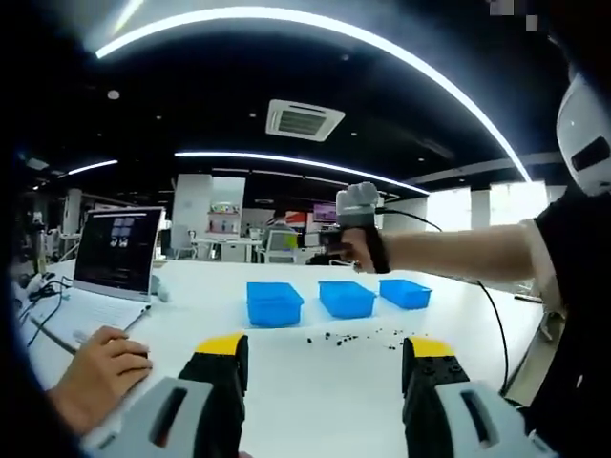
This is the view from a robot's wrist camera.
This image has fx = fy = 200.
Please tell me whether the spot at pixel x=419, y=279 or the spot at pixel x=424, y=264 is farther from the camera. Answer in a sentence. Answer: It would be the spot at pixel x=419, y=279.
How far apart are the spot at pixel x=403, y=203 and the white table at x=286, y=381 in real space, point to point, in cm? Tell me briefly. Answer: About 538cm, straight-line.
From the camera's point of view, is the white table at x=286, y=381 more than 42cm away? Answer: No
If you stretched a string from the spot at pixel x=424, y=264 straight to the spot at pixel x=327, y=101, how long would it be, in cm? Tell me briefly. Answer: Best guess: 246cm.
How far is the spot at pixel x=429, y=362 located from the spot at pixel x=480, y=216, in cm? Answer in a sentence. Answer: I'd say 488cm.
